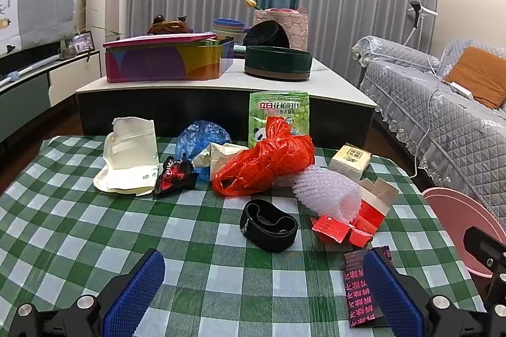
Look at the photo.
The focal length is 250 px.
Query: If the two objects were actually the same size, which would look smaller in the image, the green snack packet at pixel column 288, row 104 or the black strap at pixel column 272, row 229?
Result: The green snack packet
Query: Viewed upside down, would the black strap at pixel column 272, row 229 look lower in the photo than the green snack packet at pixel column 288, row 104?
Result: No
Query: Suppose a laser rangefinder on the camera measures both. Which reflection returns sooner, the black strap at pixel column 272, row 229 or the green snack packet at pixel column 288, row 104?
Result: The black strap
